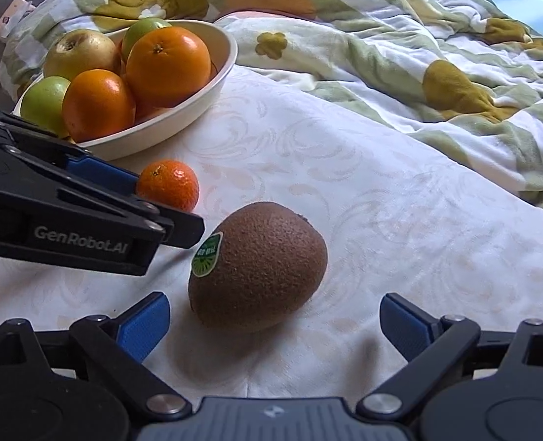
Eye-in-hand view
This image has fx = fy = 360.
the surface at 96,205 camera distance: 11 cm.
farther from lens, the surface at 348,307 or the surface at 257,318: The surface at 348,307.
nearer of the surface at 139,27 and the surface at 172,33: The surface at 172,33.
depth at the surface at 201,368: 15 cm.
the surface at 348,307 → the surface at 257,318 length: 5 cm.
the surface at 146,190 distance to camera: 19 cm.
